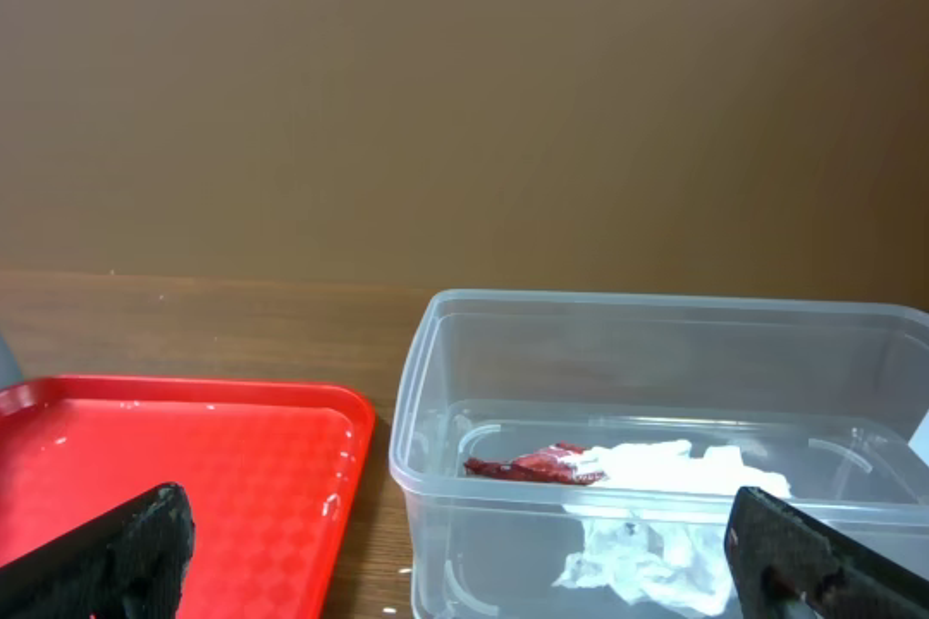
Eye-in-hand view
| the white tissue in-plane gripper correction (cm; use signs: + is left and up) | (-9.8, -15.7) |
